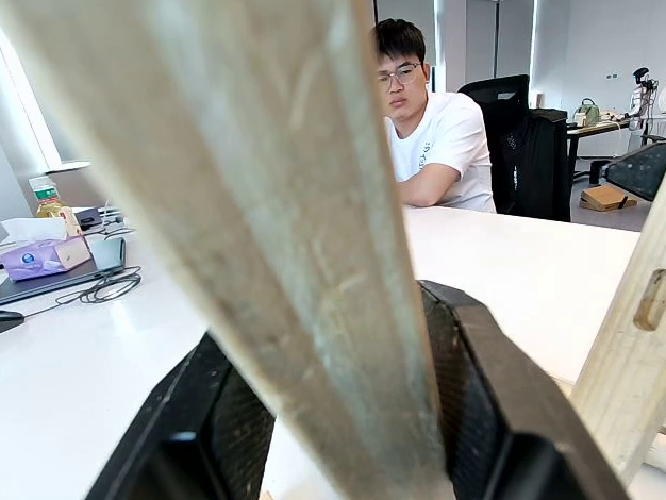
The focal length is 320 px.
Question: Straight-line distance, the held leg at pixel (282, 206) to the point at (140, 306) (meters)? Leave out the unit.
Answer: 0.588

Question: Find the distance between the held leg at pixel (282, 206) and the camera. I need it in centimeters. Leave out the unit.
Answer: 4.9

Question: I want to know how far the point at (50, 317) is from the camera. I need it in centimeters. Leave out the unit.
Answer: 54.5

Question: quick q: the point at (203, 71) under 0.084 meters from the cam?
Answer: Yes

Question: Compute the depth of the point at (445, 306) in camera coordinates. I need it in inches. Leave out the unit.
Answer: 2.7

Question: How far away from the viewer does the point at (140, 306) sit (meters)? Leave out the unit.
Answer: 0.540

